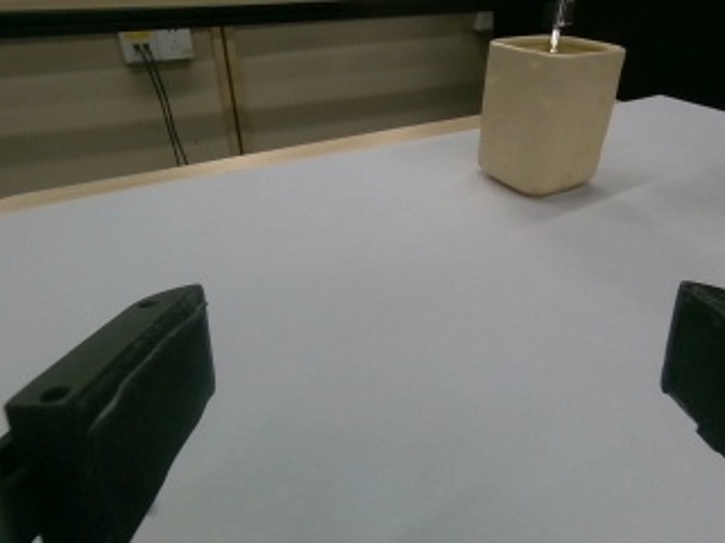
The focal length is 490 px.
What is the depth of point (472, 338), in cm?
25.6
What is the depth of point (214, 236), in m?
0.342
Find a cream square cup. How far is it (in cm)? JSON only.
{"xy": [549, 89], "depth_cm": 34.5}
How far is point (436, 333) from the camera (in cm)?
25.9
